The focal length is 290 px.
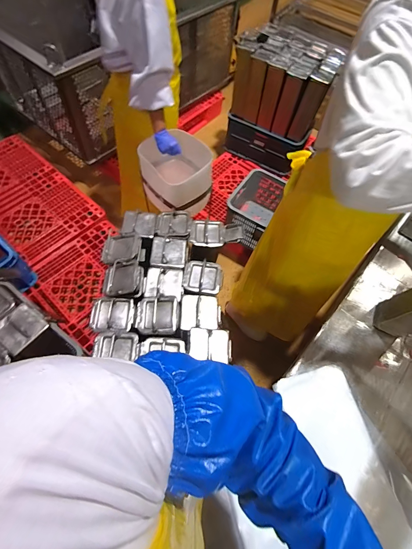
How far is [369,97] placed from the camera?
44.5 centimetres

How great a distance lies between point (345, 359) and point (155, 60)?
115.2 cm

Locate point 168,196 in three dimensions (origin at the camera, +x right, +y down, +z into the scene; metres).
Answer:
(-0.159, -0.333, 1.214)

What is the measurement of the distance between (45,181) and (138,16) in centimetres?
117.9

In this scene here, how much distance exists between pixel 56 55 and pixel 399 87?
2158 mm

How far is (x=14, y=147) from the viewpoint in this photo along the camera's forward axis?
6.005 ft

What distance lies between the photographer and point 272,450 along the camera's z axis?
1.010ft

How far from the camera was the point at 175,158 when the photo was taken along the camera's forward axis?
4.458ft

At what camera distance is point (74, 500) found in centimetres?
14.7

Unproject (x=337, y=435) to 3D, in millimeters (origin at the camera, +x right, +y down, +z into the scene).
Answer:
(352, 432, 767)

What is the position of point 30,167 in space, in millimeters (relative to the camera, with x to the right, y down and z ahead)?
(-1092, -663, 1781)

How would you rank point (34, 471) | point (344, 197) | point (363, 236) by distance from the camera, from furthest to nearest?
1. point (363, 236)
2. point (344, 197)
3. point (34, 471)

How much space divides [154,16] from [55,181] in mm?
1187

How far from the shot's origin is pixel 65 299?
4.758 ft

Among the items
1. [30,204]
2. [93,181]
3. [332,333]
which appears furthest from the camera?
[93,181]

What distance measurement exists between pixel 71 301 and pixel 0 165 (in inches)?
39.78

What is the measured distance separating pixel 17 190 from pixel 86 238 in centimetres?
55.5

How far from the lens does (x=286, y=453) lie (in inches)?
12.15

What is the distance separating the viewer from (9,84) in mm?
1819

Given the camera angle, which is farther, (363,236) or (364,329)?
(364,329)

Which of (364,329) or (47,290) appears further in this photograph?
(47,290)

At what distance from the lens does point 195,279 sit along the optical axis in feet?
2.87
